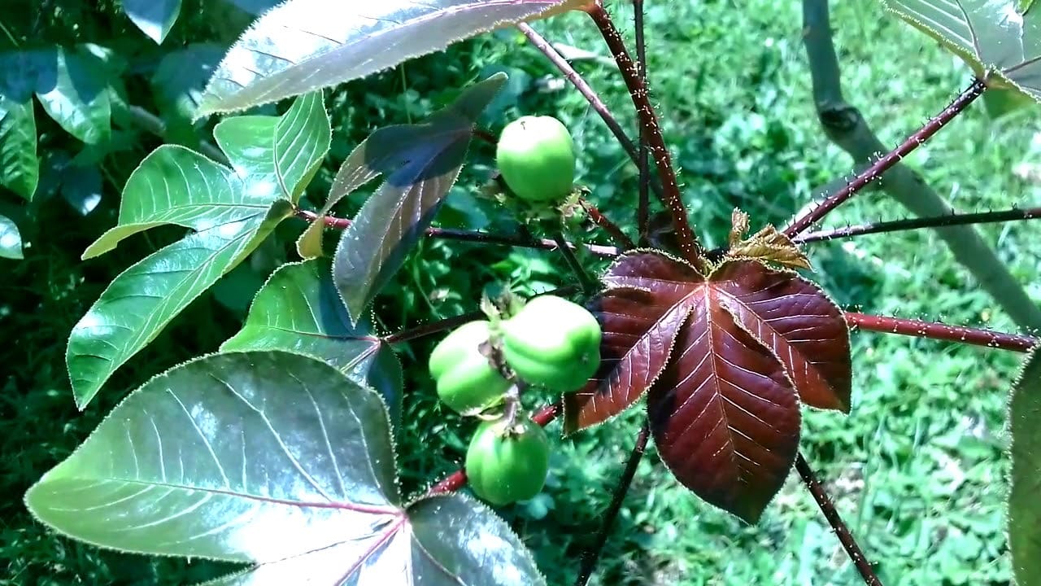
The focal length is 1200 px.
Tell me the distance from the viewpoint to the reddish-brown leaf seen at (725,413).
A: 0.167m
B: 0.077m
A
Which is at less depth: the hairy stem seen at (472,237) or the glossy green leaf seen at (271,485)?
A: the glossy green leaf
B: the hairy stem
A
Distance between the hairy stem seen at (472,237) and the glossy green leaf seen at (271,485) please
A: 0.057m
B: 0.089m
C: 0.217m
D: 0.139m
A
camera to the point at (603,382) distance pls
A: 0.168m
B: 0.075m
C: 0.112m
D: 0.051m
A
